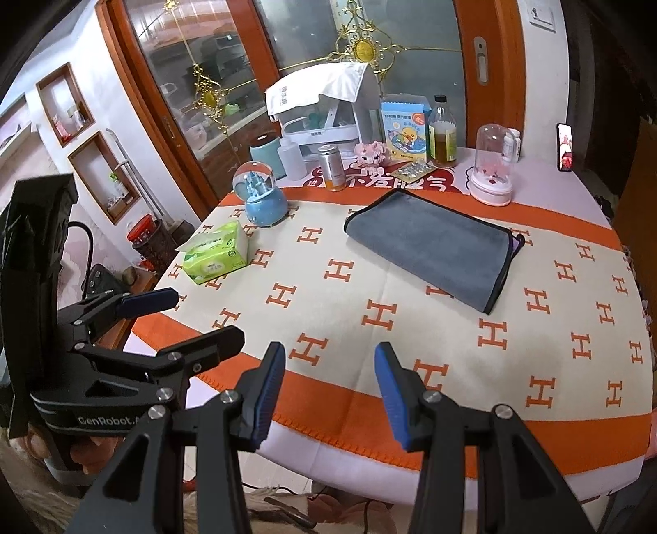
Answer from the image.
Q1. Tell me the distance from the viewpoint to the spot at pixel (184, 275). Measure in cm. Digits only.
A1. 55.3

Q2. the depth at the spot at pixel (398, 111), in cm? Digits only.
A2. 53.1

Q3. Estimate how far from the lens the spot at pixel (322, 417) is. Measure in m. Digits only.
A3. 0.295

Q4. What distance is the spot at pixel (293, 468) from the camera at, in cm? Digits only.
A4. 26.0

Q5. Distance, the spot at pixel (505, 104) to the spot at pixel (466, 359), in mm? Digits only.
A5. 740

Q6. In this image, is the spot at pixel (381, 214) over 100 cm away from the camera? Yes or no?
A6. No.

